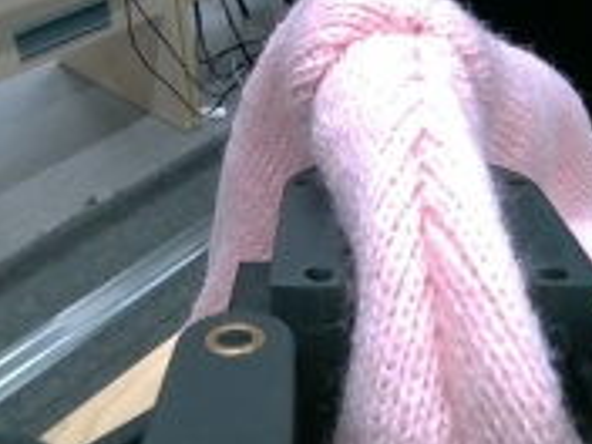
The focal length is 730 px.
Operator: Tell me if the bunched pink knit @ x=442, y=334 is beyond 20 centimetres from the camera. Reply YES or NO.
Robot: NO
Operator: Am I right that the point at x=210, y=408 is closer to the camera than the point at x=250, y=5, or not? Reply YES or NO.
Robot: YES
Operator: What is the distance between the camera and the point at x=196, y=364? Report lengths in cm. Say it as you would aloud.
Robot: seven centimetres
